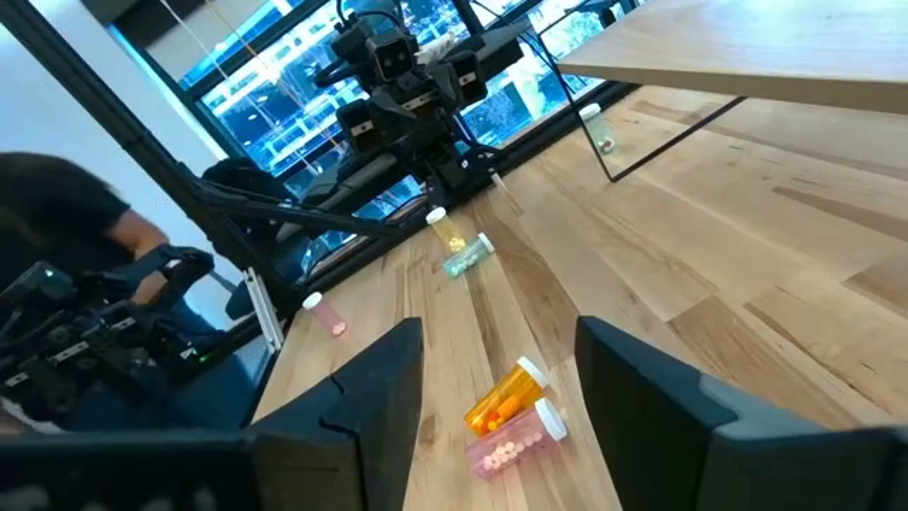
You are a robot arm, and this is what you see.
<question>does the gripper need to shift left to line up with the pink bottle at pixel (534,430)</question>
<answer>no</answer>
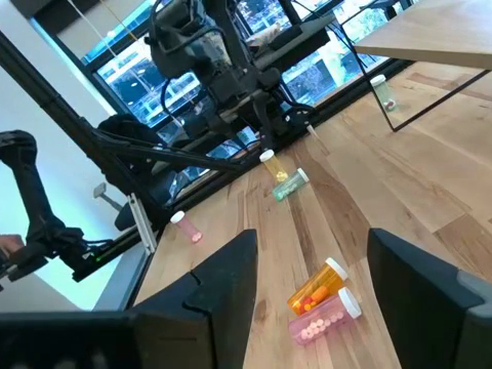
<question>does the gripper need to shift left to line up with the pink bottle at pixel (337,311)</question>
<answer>no</answer>
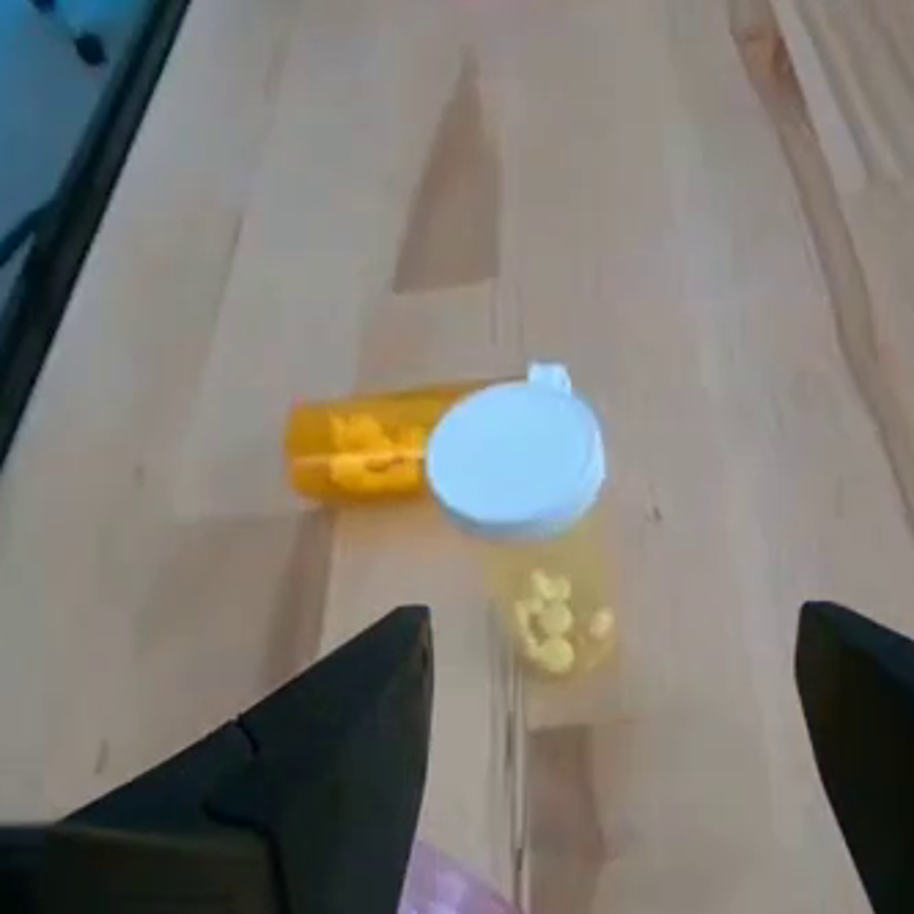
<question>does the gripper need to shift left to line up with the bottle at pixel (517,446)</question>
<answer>yes</answer>
